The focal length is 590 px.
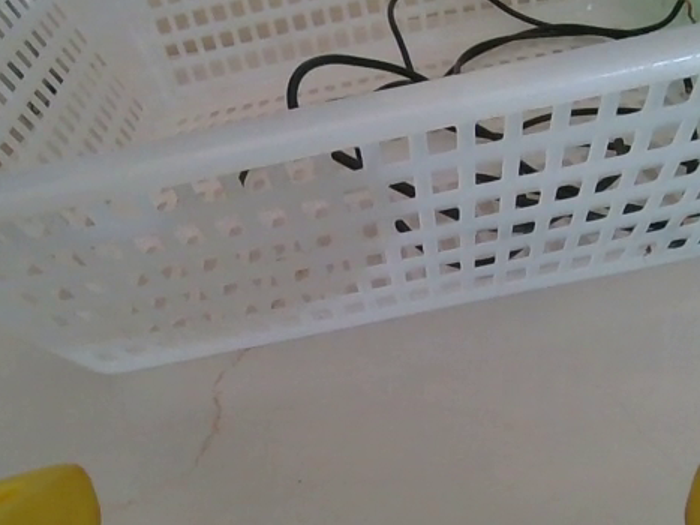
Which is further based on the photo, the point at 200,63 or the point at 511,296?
the point at 200,63

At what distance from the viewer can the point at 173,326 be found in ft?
0.627

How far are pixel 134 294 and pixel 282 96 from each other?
192mm

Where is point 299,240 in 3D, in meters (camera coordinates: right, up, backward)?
(-0.013, 0.006, -0.157)

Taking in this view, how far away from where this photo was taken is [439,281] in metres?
0.190

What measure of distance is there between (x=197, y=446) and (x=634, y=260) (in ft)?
0.519

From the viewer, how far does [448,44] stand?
1.094 ft

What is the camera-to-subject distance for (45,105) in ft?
0.807

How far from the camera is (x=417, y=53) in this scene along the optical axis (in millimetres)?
334

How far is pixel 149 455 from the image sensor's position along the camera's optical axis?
0.625 feet

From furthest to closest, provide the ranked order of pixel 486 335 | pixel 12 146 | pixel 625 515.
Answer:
pixel 12 146
pixel 486 335
pixel 625 515

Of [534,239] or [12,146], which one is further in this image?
[12,146]

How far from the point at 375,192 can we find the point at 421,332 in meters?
0.074

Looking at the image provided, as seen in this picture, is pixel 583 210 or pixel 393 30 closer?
pixel 583 210

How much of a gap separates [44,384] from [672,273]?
22.9cm

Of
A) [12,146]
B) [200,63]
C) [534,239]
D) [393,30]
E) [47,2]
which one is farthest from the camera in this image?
[200,63]

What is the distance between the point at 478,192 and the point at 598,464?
8.2cm

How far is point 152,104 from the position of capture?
31.9 centimetres

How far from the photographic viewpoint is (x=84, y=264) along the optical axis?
6.10 inches

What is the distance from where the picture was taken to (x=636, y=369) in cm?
17.5

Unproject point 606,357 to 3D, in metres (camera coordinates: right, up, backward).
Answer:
(0.080, -0.030, -0.180)

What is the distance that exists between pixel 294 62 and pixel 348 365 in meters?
0.225

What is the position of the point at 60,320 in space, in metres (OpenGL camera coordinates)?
(-0.084, -0.017, -0.176)
